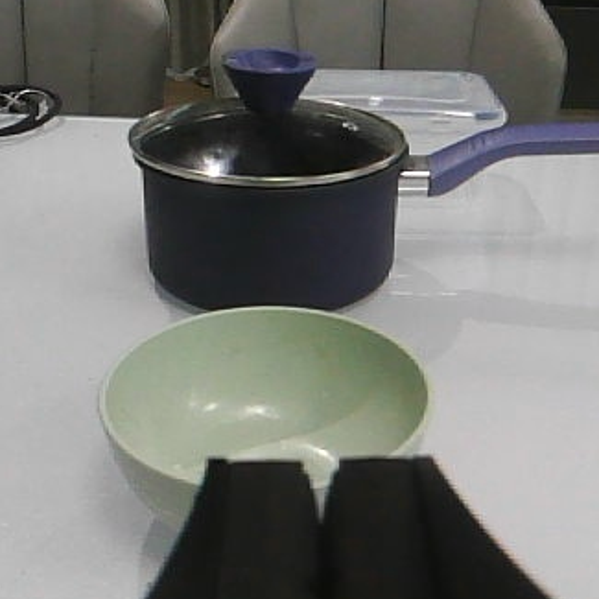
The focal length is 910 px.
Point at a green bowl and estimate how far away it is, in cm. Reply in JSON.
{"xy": [312, 386], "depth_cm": 43.4}
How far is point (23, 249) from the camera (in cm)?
63.0
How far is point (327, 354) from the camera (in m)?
0.431
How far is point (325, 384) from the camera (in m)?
0.432
